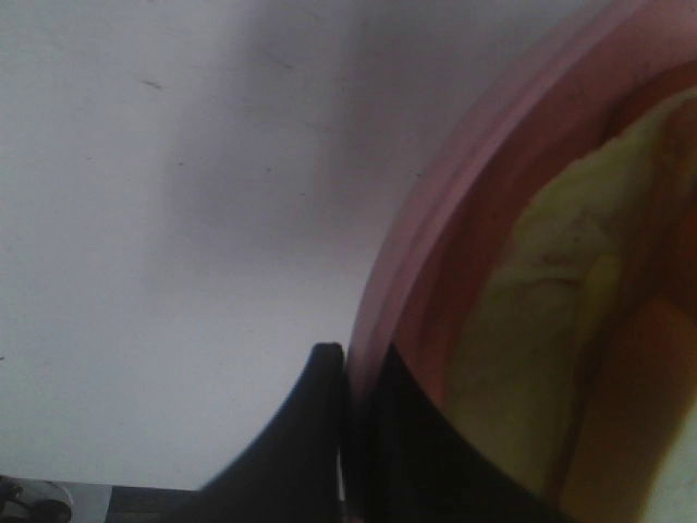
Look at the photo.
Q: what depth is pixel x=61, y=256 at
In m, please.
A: roughly 0.189 meters
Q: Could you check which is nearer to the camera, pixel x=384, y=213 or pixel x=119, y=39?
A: pixel x=119, y=39
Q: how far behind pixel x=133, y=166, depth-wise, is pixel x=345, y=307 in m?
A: roughly 0.039 meters
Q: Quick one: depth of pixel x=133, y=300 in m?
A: roughly 0.200 meters
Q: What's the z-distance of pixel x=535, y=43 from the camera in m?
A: roughly 0.208 meters
